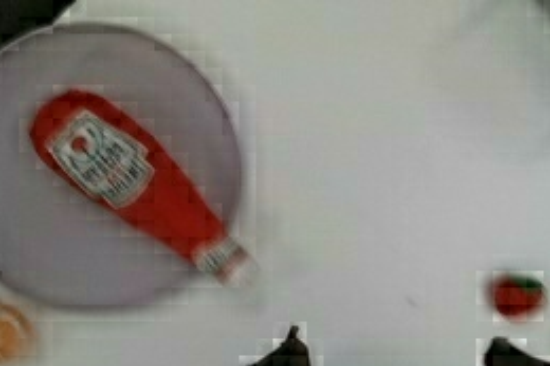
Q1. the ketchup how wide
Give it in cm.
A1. ~6.4 centimeters.

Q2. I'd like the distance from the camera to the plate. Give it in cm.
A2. ~56.7 centimeters.

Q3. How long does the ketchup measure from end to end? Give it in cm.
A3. ~22.1 centimeters.

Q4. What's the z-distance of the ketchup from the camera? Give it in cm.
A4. ~54.2 centimeters.

